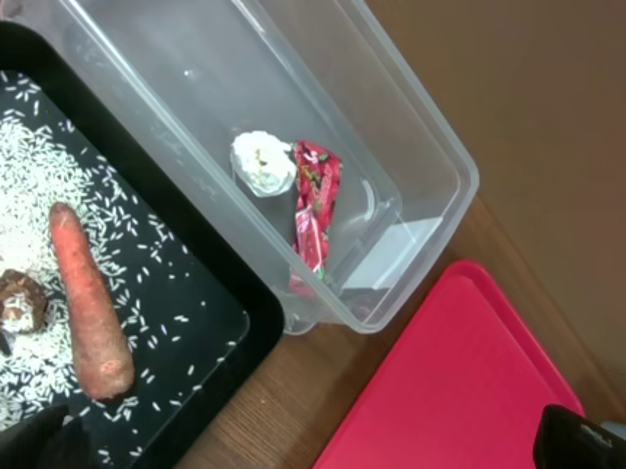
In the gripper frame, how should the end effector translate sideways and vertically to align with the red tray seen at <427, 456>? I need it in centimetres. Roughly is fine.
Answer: right: 11 and down: 29
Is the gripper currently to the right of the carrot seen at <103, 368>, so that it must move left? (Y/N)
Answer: Y
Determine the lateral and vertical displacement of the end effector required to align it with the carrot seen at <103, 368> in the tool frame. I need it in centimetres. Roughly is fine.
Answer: left: 12 and down: 11
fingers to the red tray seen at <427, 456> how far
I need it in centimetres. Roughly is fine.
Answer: 40
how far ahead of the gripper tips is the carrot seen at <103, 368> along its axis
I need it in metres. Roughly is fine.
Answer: 0.16
